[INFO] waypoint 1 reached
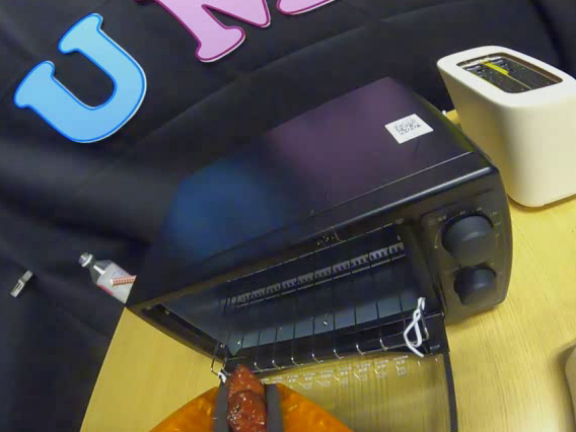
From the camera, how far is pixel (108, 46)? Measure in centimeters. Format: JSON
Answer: {"estimate_cm": 54.8}
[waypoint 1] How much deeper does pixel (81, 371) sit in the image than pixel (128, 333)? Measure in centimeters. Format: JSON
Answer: {"estimate_cm": 15.1}
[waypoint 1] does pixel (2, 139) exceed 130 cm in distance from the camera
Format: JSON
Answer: {"estimate": false}
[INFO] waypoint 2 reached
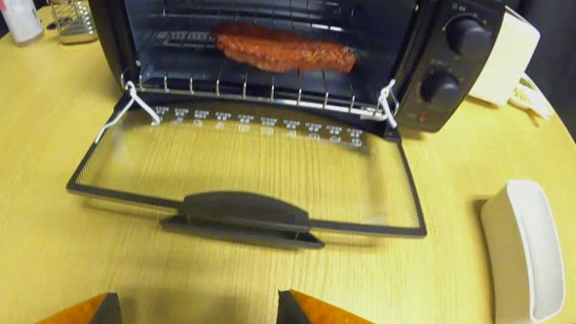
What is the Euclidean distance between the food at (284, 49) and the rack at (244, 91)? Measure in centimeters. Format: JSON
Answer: {"estimate_cm": 6.1}
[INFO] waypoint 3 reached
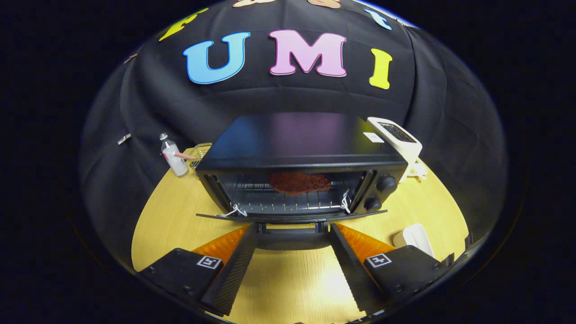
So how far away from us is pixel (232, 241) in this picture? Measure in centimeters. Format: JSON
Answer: {"estimate_cm": 10.3}
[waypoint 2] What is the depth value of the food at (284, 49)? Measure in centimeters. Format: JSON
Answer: {"estimate_cm": 28.0}
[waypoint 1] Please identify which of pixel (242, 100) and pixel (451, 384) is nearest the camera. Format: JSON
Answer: {"estimate": "pixel (451, 384)"}
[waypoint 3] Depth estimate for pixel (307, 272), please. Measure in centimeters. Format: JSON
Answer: {"estimate_cm": 20.2}
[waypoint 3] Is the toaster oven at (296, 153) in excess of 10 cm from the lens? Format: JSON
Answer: {"estimate": true}
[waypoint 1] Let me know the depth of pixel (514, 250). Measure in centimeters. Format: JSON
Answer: {"estimate_cm": 30.9}
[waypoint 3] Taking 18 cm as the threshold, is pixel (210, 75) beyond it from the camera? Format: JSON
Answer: {"estimate": true}
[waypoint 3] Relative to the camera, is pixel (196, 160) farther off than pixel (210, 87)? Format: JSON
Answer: {"estimate": false}
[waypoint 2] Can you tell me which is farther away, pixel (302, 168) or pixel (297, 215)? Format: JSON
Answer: {"estimate": "pixel (302, 168)"}
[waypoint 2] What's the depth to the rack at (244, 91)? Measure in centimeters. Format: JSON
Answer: {"estimate_cm": 27.3}
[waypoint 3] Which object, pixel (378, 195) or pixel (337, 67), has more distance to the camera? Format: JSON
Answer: {"estimate": "pixel (337, 67)"}
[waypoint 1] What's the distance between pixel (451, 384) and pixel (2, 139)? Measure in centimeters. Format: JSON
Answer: {"estimate_cm": 106.6}
